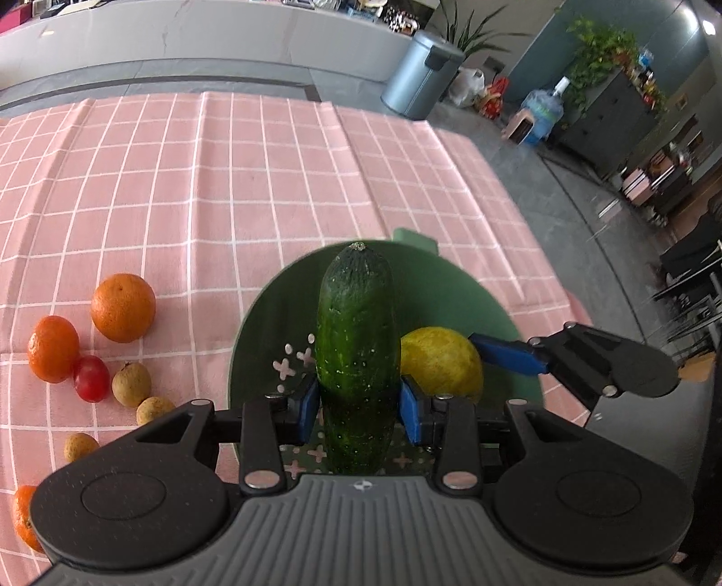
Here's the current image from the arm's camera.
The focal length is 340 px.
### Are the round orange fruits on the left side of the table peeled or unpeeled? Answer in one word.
Unpeeled

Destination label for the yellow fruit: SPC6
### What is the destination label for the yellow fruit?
The destination label for the yellow fruit is SPC6.

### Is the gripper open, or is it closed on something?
The gripper is closed on something.

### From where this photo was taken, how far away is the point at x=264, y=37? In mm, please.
1083 millimeters.

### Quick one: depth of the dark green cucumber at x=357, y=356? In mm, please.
114 millimeters.

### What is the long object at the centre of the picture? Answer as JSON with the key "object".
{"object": "cucumber"}

